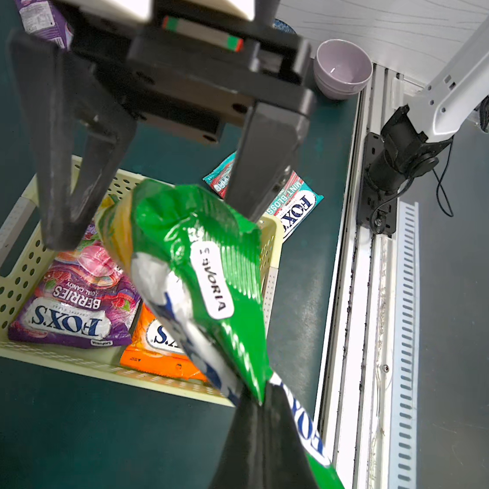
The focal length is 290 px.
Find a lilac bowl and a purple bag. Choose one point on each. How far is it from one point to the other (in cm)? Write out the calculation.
Lilac bowl: pixel (341, 68), depth ≈ 58.6 cm
Purple bag: pixel (72, 300), depth ≈ 32.7 cm
Difference across the image ≈ 53.4 cm
Depth difference = 58.6 - 32.7 = 25.9 cm
Distance = sqrt(difference across the image^2 + depth difference^2) = sqrt(53.4^2 + 25.9^2) = 59.3 cm
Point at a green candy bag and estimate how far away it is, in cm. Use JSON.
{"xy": [204, 263], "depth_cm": 8.9}
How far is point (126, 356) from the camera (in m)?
0.332
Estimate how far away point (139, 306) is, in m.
0.363
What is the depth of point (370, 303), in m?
0.448
